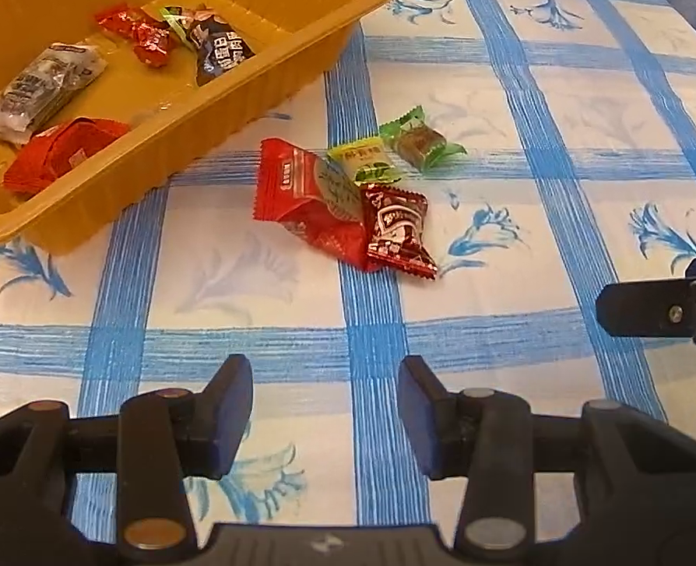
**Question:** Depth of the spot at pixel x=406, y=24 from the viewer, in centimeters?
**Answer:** 39.2 centimetres

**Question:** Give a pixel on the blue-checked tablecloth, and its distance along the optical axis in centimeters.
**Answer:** x=497, y=99, 35.5 centimetres

